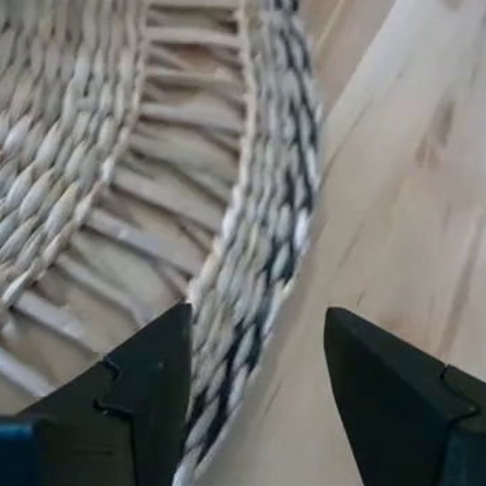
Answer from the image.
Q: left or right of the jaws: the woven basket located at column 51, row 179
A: That's left.
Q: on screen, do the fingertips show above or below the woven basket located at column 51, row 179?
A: The fingertips appear below the woven basket located at column 51, row 179 in the photo.
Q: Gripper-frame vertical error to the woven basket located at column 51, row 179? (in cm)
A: Move the gripper 3.4 cm up.
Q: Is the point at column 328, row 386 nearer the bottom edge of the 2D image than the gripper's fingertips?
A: Yes.
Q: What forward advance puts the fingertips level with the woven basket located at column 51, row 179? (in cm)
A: About 1.8 cm, forward only.
